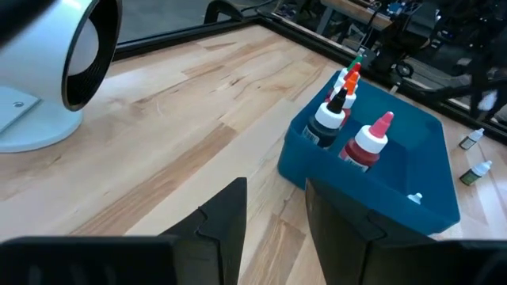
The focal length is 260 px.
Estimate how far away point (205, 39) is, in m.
0.553
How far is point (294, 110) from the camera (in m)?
0.440
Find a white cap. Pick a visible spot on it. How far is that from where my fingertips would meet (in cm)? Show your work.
Where the fingertips would meet: pixel (279, 189), depth: about 11.0 cm
White cap: pixel (329, 119), depth: about 25.7 cm
Ahead = object depth - fingertip depth = 25.7 - 11.0 = 14.7 cm
Right of the fingertips: about 6.5 cm
Down from the fingertips: about -4.5 cm
Total distance = sqrt(ahead^2 + right^2 + down^2) = sqrt(14.7^2 + 6.5^2 + (-4.5)^2) = 16.7 cm
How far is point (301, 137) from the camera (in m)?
0.266
